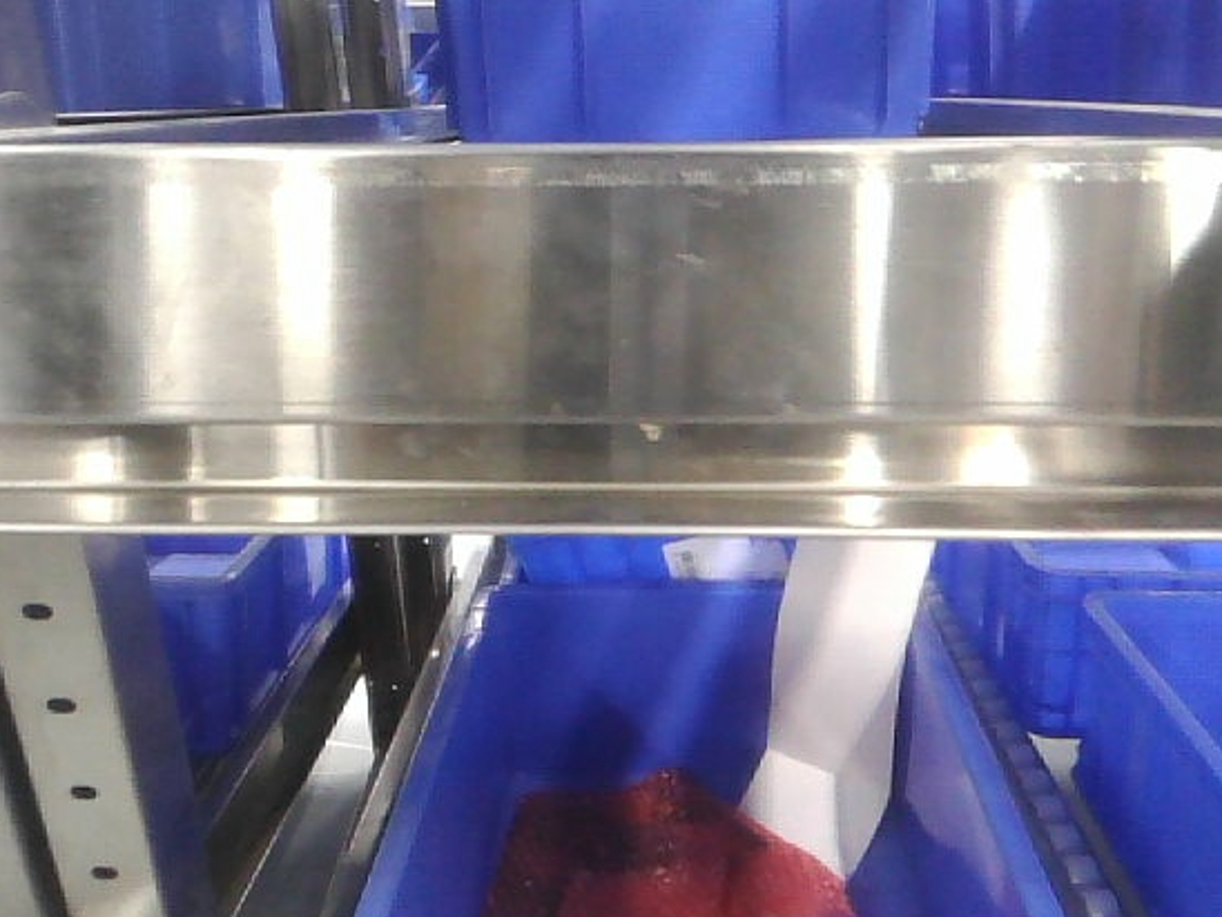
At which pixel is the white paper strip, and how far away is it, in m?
(855, 601), 0.847 m
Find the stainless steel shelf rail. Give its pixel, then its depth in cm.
(819, 335), 27.2 cm
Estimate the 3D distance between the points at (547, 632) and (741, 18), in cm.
49.8
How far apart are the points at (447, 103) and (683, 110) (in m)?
0.166
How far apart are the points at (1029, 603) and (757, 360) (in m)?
0.815
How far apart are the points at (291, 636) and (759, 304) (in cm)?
92.1
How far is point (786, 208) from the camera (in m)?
0.263
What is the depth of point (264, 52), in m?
1.048
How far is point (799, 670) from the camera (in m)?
0.874
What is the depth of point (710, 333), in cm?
27.3
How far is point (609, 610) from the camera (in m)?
0.894
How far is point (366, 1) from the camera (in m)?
1.039
